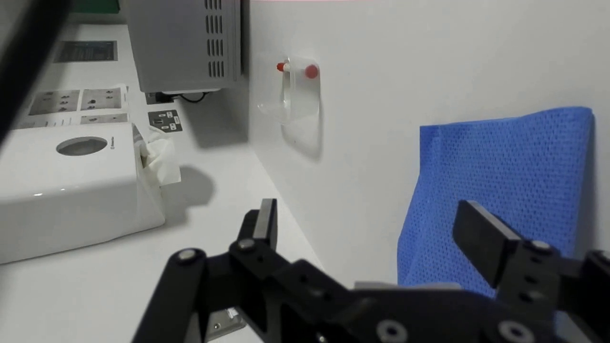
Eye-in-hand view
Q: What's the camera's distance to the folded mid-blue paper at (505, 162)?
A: About 25.4 cm.
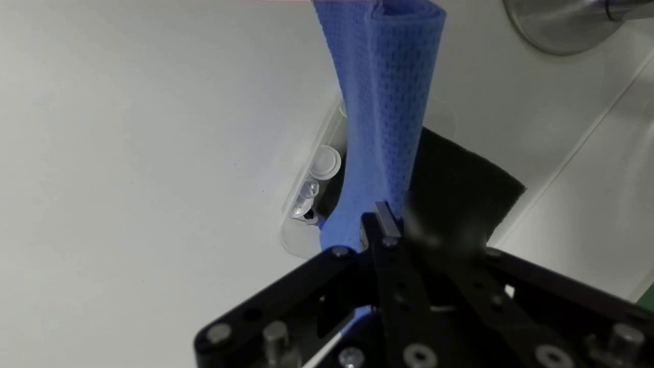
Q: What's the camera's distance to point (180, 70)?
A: About 27.8 cm.
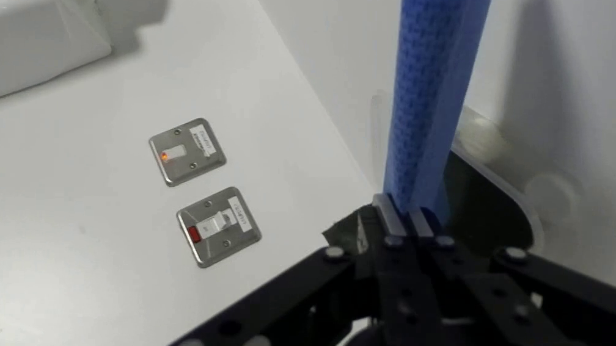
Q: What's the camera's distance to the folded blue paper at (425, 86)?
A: About 14.0 cm.
